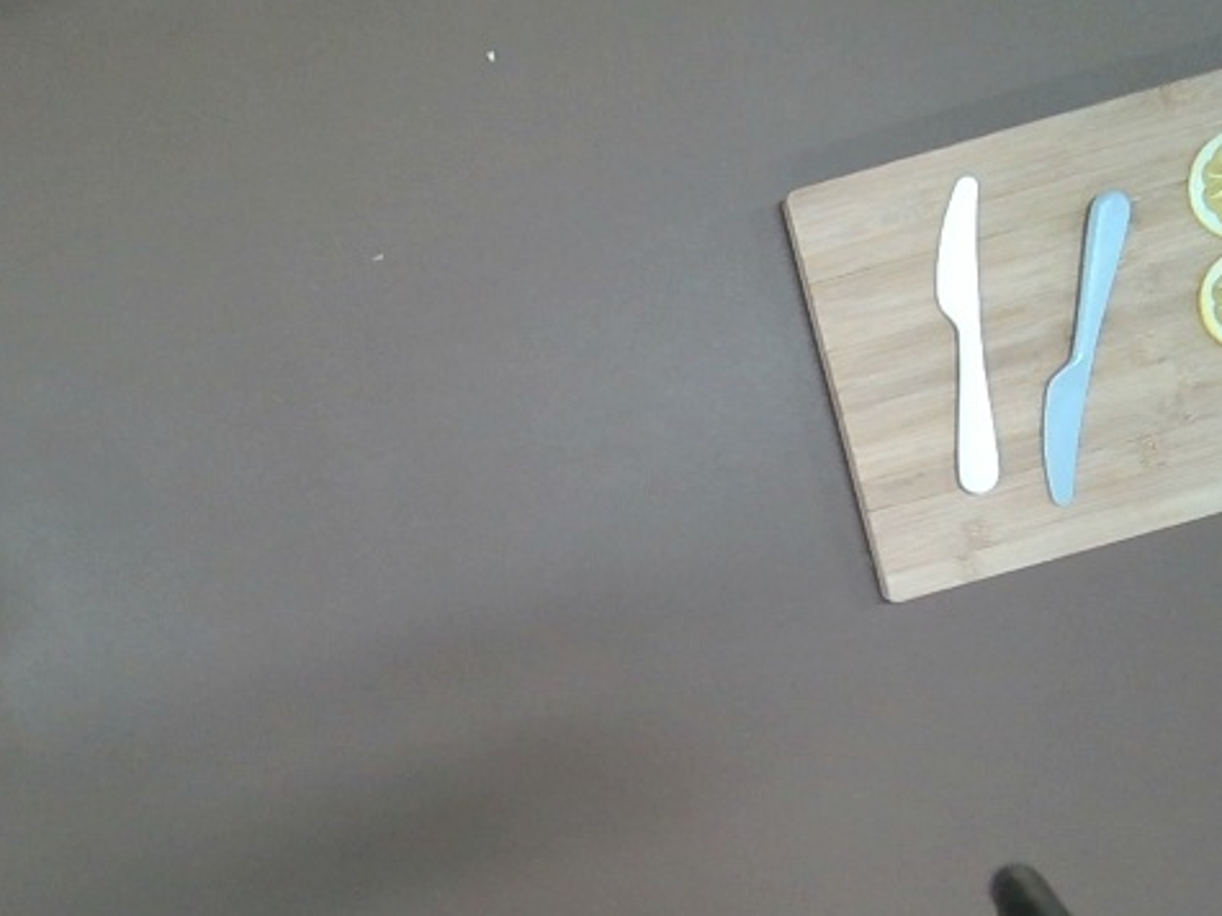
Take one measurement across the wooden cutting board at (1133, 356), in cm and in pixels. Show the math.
Physical span: about 23.7 cm
Edges: (1066, 115), (1180, 524)
Span in the image = sqrt((1180 - 1066)^2 + (524 - 115)^2) = 425 px
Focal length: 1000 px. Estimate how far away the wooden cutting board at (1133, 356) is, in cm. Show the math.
Distance = focal length * physical span / span in the image = 1000 * 23.7 / 425 = 55.8 cm
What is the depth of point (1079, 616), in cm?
58.9
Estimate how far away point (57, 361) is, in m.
0.56
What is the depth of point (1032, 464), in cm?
56.4
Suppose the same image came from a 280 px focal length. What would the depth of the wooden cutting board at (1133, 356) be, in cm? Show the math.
Distance = focal length * physical span / span in the image = 280 * 23.7 / 425 = 15.6 cm
